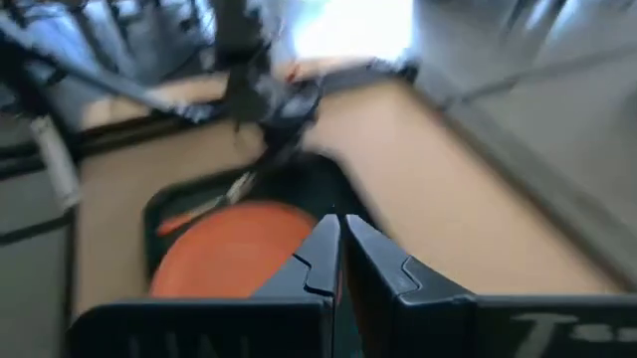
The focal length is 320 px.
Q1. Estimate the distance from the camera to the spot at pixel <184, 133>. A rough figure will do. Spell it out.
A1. seventy-four centimetres

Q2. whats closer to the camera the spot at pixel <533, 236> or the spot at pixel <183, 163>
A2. the spot at pixel <533, 236>

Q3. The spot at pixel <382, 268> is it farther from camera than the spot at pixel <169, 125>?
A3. no

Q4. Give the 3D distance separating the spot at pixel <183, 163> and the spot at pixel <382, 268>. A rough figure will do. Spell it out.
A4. sixty-seven centimetres

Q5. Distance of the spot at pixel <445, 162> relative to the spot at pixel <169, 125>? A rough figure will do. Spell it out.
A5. sixty-one centimetres

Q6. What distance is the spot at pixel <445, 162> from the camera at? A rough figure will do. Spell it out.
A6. sixty-nine centimetres

